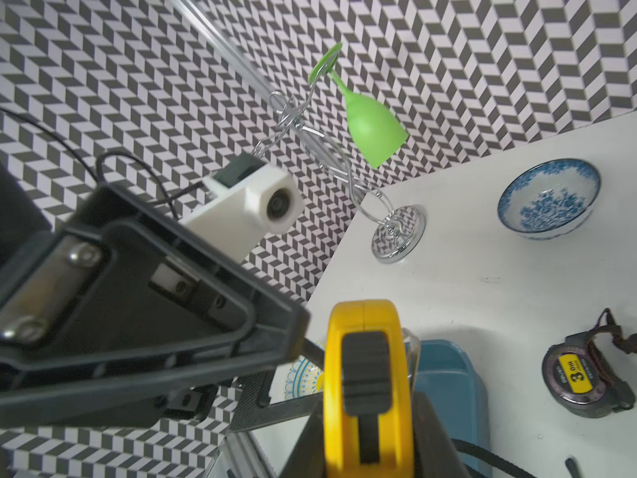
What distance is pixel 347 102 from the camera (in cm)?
41.4

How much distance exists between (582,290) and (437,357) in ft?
0.60

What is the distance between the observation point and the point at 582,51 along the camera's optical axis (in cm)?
33.3

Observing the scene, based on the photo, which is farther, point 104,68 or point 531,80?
point 104,68

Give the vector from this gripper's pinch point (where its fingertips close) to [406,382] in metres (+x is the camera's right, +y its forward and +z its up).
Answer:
(0.003, -0.031, 0.022)

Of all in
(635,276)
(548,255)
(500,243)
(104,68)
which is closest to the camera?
(635,276)

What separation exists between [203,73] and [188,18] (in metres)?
0.10

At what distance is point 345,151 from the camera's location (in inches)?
29.34

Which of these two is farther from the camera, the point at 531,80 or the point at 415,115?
the point at 415,115

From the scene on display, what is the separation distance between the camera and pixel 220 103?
0.69 m

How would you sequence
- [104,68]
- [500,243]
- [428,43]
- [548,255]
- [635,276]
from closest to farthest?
[635,276]
[548,255]
[500,243]
[428,43]
[104,68]

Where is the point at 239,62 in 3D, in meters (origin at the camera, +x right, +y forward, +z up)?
(-0.180, 0.683, 0.392)

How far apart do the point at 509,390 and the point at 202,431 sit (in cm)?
64.4

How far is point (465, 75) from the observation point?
0.43 m

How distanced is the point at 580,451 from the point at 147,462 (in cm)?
73.2

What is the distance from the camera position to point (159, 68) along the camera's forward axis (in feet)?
2.08

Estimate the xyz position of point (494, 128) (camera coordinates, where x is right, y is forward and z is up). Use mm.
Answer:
(334, 471, 196)

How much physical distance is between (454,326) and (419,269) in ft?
0.44

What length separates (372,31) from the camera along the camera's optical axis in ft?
1.53

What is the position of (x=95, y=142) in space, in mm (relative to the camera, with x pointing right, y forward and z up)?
(-419, 582, 170)

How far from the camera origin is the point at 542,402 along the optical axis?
0.24m

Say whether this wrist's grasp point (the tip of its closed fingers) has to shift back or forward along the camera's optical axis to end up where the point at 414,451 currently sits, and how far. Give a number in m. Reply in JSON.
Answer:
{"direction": "back", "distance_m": 0.035}

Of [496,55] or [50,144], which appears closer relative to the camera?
[496,55]

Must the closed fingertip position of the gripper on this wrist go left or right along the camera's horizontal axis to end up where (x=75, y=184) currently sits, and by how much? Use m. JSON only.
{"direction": "left", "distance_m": 0.459}

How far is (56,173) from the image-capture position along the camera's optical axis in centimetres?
55.2

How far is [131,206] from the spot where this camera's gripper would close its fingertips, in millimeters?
105

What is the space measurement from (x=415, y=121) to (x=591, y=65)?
276 mm
